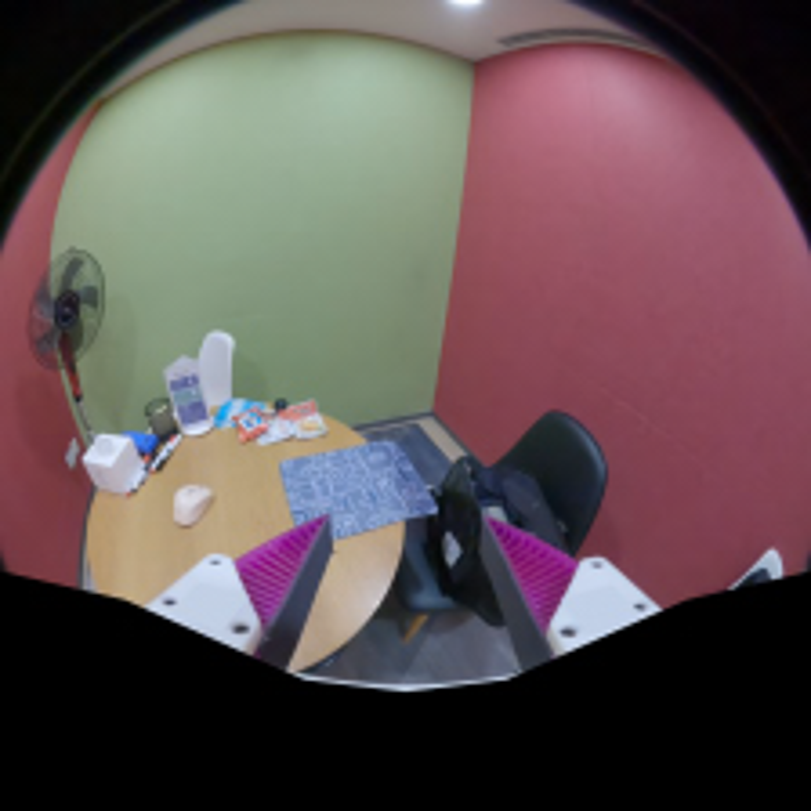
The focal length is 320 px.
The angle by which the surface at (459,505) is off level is 80°.
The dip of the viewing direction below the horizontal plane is 30°.
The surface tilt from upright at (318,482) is 90°.
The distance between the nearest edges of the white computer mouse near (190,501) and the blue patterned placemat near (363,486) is 16.2 cm.
